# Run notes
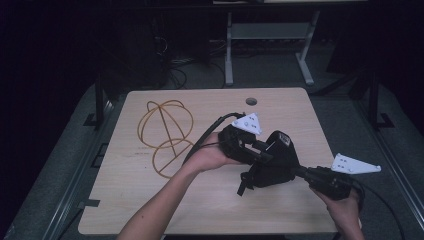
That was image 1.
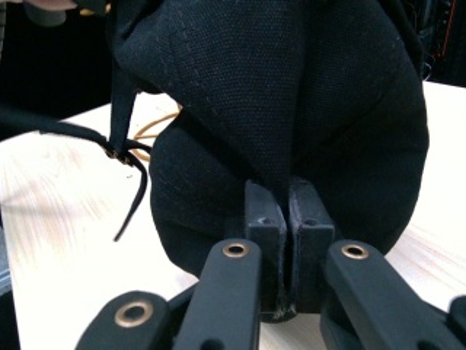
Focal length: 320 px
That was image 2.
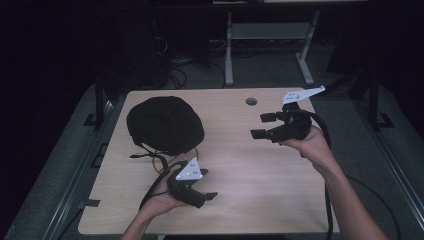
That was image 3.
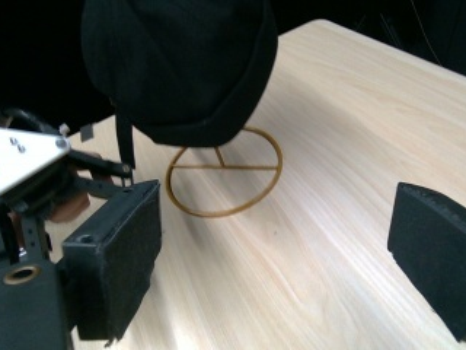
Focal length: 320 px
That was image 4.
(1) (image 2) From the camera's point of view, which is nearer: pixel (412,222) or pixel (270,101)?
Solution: pixel (270,101)
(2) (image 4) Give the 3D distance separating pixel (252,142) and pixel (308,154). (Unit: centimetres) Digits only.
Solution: 8.3
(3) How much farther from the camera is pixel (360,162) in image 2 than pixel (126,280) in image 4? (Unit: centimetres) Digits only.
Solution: 4.7
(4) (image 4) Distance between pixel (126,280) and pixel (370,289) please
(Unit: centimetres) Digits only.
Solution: 26.5
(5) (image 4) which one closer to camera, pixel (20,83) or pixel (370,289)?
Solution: pixel (370,289)
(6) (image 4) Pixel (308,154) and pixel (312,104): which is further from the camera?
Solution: pixel (312,104)
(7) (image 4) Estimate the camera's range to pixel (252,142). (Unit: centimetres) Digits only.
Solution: 45.0
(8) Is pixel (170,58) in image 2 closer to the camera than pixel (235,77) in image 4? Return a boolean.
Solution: True
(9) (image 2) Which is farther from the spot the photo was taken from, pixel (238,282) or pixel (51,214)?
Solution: pixel (51,214)
